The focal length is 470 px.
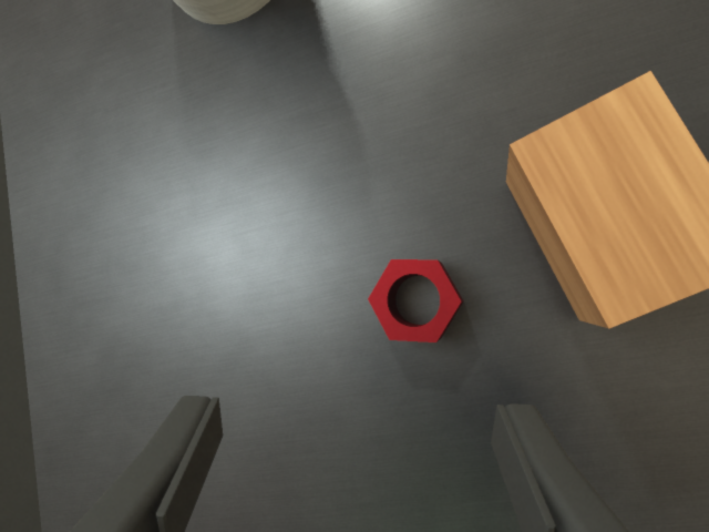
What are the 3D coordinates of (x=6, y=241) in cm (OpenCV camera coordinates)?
(-85.3, -6.1, 114.0)

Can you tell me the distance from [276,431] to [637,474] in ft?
0.482

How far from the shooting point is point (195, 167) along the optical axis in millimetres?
236

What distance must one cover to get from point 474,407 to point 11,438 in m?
1.293

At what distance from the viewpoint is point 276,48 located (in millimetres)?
227

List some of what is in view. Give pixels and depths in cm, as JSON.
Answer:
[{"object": "nut", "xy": [389, 306], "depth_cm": 18.8}, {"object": "block", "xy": [617, 203], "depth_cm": 13.5}]

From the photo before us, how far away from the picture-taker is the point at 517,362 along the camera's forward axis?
0.611ft

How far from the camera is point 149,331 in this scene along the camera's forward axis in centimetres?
23.8

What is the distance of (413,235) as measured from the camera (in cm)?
20.2

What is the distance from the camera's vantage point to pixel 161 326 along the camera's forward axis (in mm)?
236

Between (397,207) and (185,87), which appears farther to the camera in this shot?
(185,87)

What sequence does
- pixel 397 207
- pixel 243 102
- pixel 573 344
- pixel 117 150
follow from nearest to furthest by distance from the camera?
1. pixel 573 344
2. pixel 397 207
3. pixel 243 102
4. pixel 117 150

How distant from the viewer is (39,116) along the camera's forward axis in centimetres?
26.9

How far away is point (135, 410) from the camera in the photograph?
237mm

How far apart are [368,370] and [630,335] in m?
0.104

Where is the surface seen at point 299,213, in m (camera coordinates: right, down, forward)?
(-0.026, -0.025, 0.218)

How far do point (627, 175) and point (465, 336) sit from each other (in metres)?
0.087

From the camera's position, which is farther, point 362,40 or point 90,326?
point 90,326
